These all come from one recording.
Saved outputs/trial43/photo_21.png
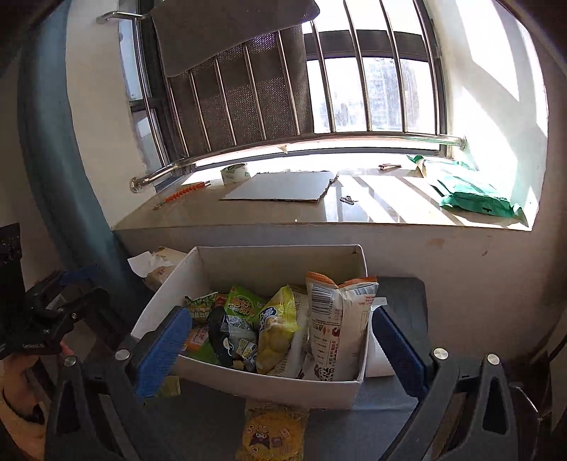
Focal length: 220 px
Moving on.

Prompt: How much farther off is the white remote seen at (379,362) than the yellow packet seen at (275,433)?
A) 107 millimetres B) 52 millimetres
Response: B)

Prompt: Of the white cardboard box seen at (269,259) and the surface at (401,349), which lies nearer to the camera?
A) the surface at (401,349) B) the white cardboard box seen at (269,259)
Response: A)

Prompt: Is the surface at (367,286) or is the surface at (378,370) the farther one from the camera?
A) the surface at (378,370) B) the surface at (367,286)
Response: A)

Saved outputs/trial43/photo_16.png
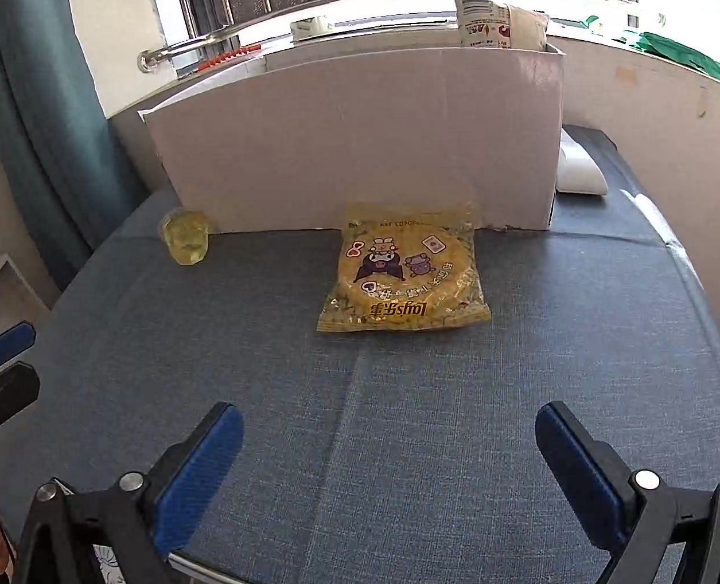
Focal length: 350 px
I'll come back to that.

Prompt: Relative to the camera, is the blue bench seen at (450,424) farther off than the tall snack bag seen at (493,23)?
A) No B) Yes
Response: A)

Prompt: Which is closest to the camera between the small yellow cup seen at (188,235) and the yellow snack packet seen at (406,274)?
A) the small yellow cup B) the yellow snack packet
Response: B)

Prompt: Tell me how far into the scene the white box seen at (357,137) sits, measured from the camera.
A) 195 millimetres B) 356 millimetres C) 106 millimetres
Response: A)

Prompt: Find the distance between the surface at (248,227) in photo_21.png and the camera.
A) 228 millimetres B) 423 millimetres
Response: B)

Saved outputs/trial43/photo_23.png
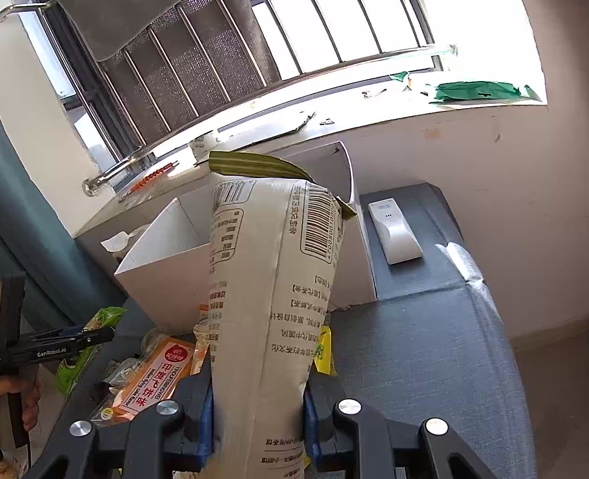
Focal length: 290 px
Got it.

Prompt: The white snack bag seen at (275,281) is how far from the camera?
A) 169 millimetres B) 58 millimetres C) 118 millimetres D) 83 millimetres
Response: D)

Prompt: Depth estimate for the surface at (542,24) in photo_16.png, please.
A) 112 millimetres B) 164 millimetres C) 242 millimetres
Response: B)

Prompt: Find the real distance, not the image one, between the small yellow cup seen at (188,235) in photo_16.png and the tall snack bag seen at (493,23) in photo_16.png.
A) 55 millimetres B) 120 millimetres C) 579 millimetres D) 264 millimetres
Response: D)

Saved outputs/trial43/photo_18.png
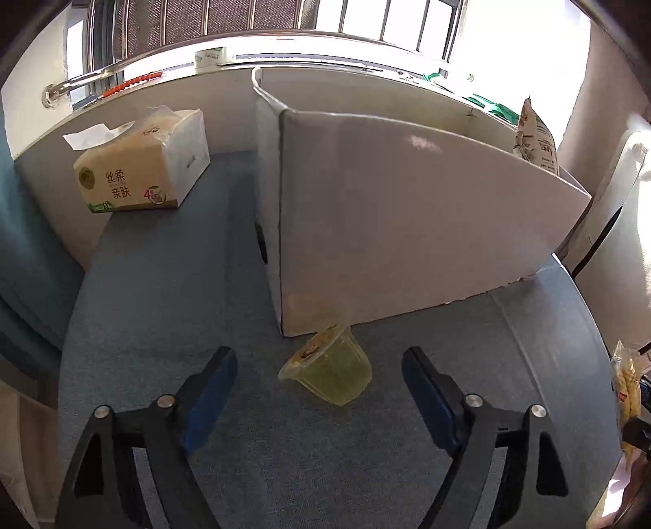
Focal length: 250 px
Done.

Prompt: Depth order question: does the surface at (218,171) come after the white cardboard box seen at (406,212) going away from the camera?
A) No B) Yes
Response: B)

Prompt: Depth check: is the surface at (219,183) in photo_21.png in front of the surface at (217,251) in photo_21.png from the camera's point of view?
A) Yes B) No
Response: B)

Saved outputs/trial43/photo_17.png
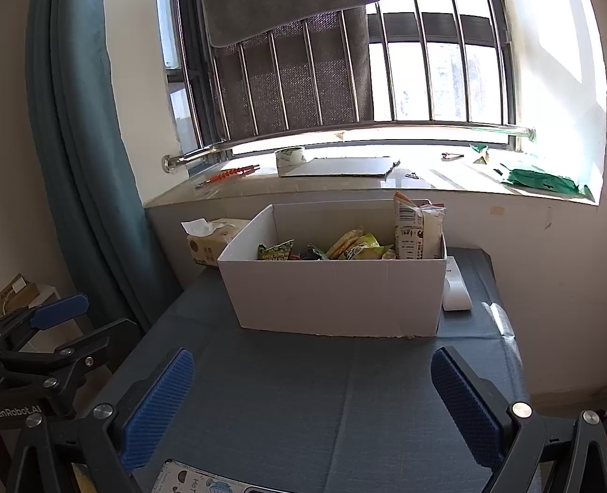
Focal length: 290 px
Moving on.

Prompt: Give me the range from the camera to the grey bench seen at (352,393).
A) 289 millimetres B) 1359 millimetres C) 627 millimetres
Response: A)

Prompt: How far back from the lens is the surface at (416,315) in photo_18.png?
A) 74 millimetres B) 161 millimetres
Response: B)

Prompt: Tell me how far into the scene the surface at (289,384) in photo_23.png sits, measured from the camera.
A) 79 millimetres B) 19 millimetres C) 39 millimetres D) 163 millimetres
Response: A)

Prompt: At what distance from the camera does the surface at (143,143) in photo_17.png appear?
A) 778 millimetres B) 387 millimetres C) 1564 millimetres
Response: A)

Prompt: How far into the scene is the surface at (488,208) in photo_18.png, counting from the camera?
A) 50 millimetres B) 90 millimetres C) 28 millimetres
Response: B)

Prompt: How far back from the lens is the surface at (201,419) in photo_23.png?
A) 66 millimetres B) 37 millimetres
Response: A)

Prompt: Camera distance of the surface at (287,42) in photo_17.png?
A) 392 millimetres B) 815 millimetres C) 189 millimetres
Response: B)

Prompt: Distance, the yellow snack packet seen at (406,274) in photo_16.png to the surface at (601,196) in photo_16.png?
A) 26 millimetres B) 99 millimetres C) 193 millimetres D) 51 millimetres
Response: C)

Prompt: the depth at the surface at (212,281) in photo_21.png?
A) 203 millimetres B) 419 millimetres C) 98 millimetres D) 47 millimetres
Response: B)

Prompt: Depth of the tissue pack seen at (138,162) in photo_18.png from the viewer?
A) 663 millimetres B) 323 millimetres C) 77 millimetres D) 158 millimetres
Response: D)

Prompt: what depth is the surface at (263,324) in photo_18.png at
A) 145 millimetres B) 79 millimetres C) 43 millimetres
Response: A)

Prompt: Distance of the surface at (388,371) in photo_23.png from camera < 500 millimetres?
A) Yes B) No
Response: A)

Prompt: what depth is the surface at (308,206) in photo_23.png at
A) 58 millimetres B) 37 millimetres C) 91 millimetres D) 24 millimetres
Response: C)

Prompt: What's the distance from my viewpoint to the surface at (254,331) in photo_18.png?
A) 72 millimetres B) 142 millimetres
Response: B)

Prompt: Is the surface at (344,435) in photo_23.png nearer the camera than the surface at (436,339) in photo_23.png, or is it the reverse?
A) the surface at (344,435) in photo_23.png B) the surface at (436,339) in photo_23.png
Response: A)

